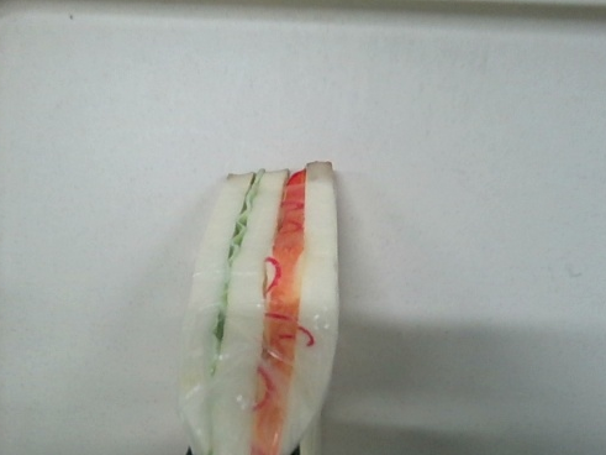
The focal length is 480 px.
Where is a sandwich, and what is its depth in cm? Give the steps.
Position in the image: (263, 301)
Endpoints: (183, 367), (328, 378)
Apparent size = sqrt((328 - 183)**2 + (378 - 367)**2) = 145 px
True size ~ 4.1 cm
Distance from the camera = focal length * true size / apparent size = 480 * 4.1 / 145 = 13.6 cm
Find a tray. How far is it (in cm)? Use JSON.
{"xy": [505, 139], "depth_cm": 20.5}
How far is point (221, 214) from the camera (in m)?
0.18
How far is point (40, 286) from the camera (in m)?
0.22
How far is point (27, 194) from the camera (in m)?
0.22
